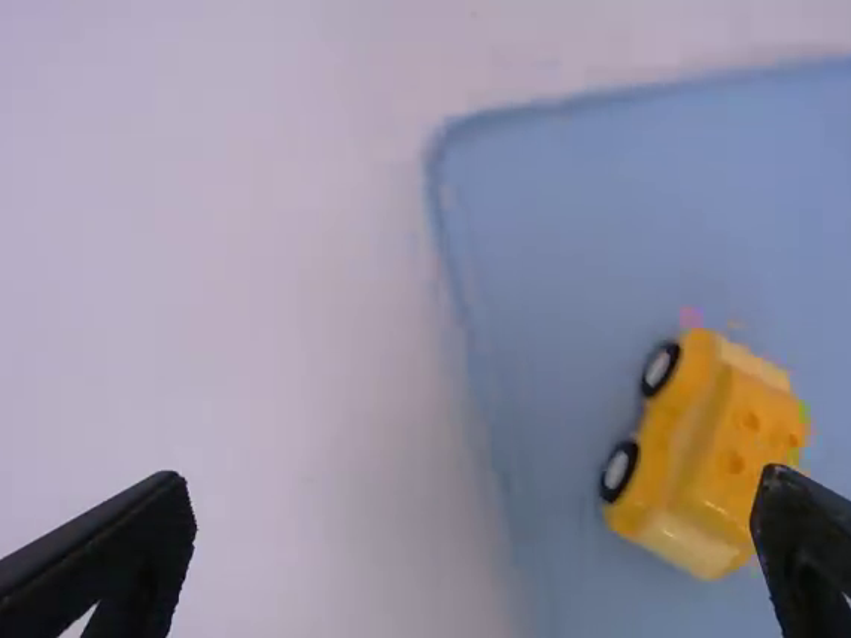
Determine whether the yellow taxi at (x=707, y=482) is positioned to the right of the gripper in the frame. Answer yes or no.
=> yes
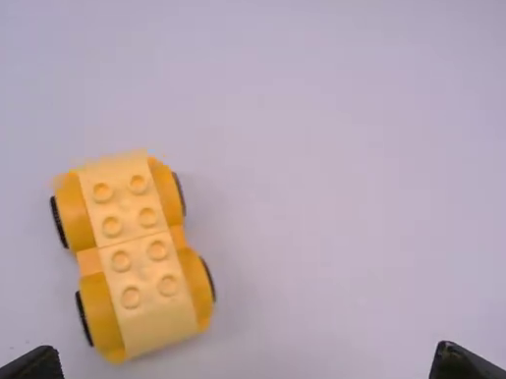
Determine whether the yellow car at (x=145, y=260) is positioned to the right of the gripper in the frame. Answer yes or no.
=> no
